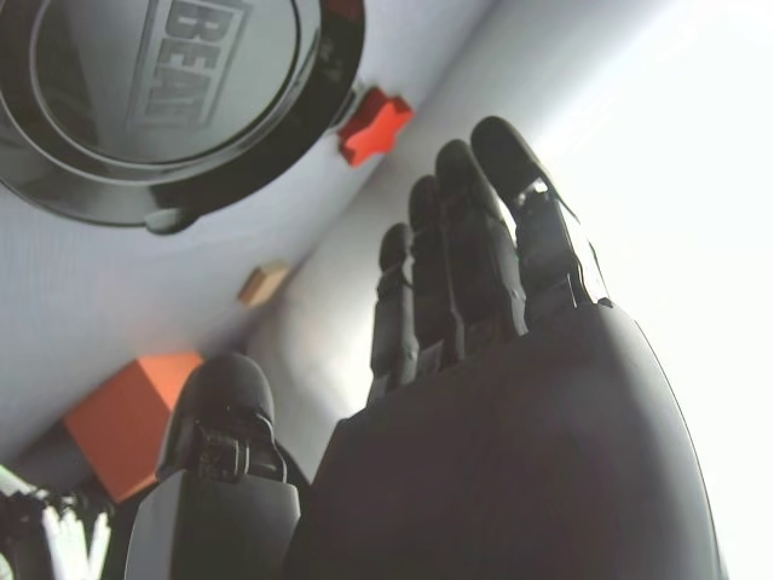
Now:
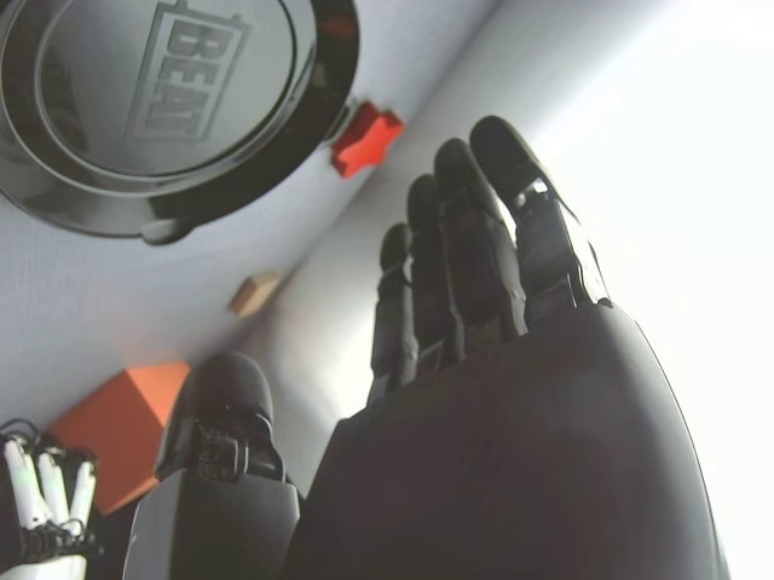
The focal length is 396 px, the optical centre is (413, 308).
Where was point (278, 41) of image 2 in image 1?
[281, 22]
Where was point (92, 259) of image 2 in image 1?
[97, 248]
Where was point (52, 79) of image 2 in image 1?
[47, 62]
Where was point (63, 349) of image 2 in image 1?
[72, 339]
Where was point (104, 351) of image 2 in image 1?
[114, 340]
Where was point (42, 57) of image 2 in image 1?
[36, 39]
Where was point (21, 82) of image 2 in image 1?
[15, 66]
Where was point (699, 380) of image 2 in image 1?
[717, 376]
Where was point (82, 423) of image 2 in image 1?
[94, 411]
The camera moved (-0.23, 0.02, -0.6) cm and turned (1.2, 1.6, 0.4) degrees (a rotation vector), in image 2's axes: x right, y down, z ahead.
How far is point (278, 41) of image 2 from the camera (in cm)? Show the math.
In image 1: (281, 22)
Lens distortion: small
Corrected for the turn = (281, 22) rotated by (-1.2, -1.6, -0.4) degrees = (269, 33)
Shift in x = 269 - 278 = -9 px, too small to triangulate
Estimated depth ≈ 18.0 cm
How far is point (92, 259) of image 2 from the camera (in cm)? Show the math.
In image 1: (97, 248)
Lens distortion: small
Corrected for the turn = (97, 248) rotated by (-1.2, -1.6, -0.4) degrees = (79, 257)
Shift in x = 79 - 92 = -13 px
Pixels from centre = 79 - 413 = -334 px
Depth = (focal length * move right - pixels from centre * move ahead) / shift = (396 * (-0.23) - (-334) * (-0.6)) / (-13) = (-91.08 - 200.4) / (-13) = -291.48 / (-13) = 22.4 cm
